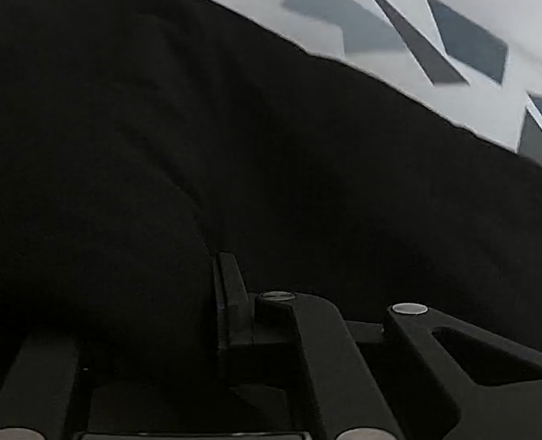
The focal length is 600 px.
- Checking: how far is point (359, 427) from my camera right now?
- 70 mm.
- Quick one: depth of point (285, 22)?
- 378 mm.
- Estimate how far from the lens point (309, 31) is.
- 383 mm.
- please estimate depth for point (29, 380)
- 74 mm.
